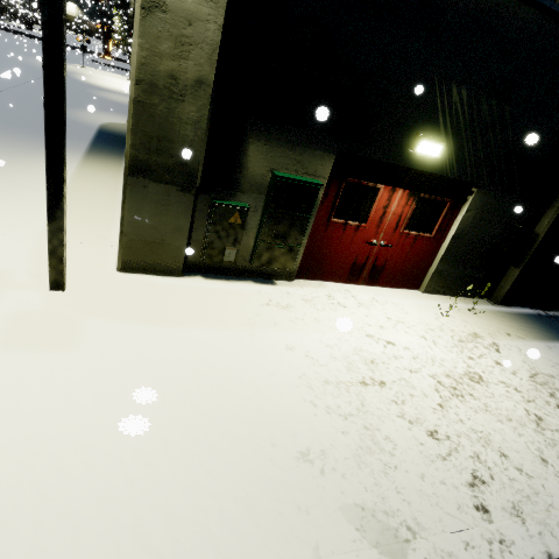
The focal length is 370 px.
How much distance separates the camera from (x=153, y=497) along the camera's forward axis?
285 cm

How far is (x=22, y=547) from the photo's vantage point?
7.68 feet

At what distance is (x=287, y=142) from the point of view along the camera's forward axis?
18.0 feet

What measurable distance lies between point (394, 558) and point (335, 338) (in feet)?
9.67

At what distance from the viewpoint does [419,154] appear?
20.5 ft

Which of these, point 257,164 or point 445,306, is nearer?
point 257,164

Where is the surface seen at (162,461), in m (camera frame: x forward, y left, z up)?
(3.13, 1.00, -1.56)

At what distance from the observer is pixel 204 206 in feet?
18.4

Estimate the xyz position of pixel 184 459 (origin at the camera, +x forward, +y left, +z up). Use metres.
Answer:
(3.21, 0.84, -1.58)

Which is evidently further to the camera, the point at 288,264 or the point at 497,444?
the point at 288,264

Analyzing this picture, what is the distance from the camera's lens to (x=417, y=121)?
19.5 ft

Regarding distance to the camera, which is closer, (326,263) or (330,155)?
(330,155)

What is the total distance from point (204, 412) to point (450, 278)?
248 inches

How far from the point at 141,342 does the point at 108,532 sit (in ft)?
6.93

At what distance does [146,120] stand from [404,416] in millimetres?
4797

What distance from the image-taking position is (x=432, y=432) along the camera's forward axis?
4.36 meters

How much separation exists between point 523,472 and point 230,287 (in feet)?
14.7

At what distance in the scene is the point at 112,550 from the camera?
2.47 m

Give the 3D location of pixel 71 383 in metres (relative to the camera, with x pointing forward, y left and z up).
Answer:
(3.56, 2.04, -1.02)

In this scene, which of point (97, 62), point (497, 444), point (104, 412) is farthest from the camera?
point (97, 62)

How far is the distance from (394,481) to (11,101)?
16921 mm

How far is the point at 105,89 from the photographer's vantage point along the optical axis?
23.3m

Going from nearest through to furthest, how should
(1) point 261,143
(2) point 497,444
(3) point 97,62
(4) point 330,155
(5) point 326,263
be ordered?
(2) point 497,444 < (1) point 261,143 < (4) point 330,155 < (5) point 326,263 < (3) point 97,62
